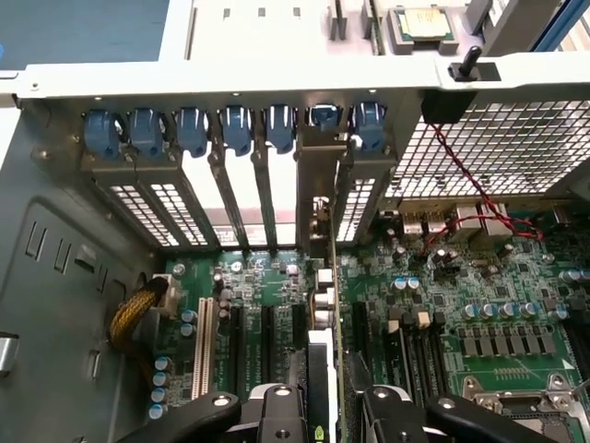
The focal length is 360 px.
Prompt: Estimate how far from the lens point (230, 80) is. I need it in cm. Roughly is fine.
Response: 14 cm

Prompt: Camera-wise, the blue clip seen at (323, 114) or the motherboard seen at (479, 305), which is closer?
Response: the blue clip

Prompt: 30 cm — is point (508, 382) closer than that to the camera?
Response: yes

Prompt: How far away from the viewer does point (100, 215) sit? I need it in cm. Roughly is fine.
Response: 19 cm

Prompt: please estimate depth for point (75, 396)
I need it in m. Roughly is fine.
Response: 0.16 m

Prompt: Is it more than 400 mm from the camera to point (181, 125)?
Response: no

